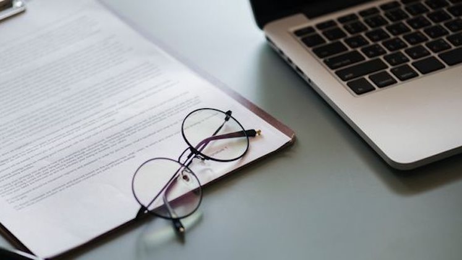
What depth does the camera see the round eyeglass lens at <167, 188> at?
a) 64.7 centimetres
b) 16.7 centimetres
c) 32.9 centimetres
-> a
Judging from the image, how far is the round eyeglass lens at <167, 188> from the eyeglass temple arm at <227, 136>?
a) 2.6 centimetres
b) 4.2 centimetres
c) 6.7 centimetres
-> c
How far would I have to move to get from the laptop key at <361, 69> to the eyeglass frame at <188, 162> in a straight line?
a) 16.1 centimetres
b) 10.1 centimetres
-> a
What's the distance between the point at <171, 172> and the eyeglasses at <177, 176> in centimetres?
-> 0.6 centimetres.
Say the depth of the laptop key at <361, 69>.
a) 324.1 centimetres
b) 687.7 centimetres
c) 72.0 centimetres
d) 152.7 centimetres
-> c
What's the camera's distance to the eyeglass temple arm at <227, 136>?
a) 120.1 centimetres
b) 22.2 centimetres
c) 38.9 centimetres
d) 68.4 centimetres
-> d
How far are the point at <369, 61> and the point at <433, 211> from each other?
a) 14.8 centimetres
b) 7.7 centimetres
-> a
